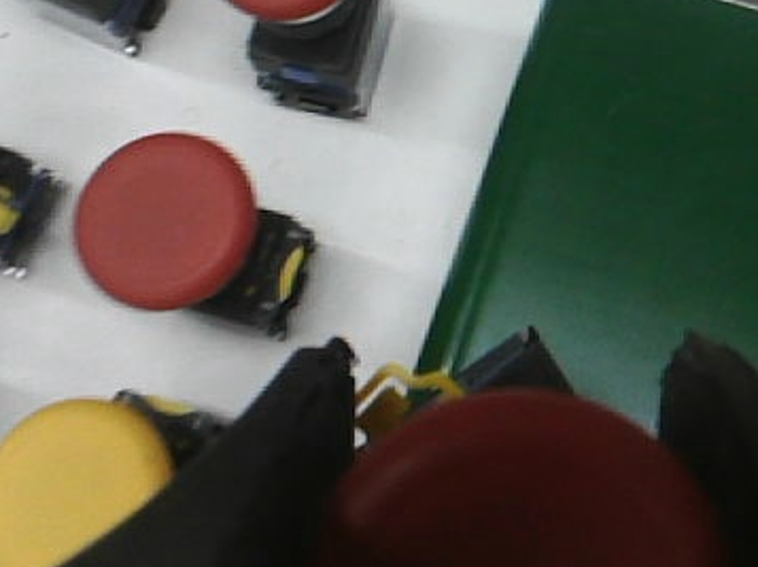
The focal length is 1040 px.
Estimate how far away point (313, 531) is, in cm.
10.3
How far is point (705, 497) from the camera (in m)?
0.10
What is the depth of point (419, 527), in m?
0.10
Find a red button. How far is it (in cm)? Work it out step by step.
Position in the image: (168, 219)
Endpoints: (101, 286), (231, 157)
Span in the image = √((231 - 101)² + (286 - 157)²) = 183 px
True span ≈ 3.7 cm
Depth = focal length · true span / span in the image = 1040 · 3.7 / 183 = 21.0 cm
